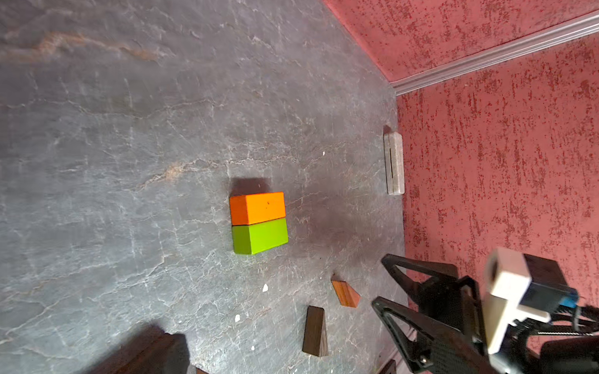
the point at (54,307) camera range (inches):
7
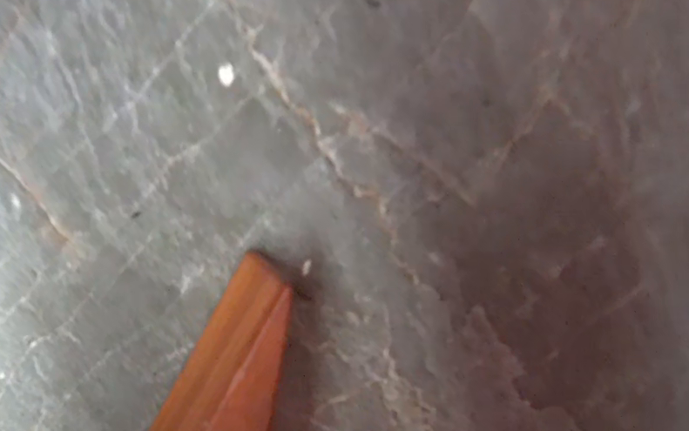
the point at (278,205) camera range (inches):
5
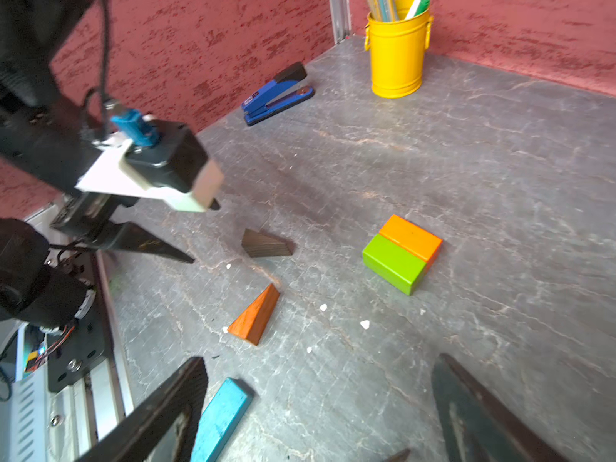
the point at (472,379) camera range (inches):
3
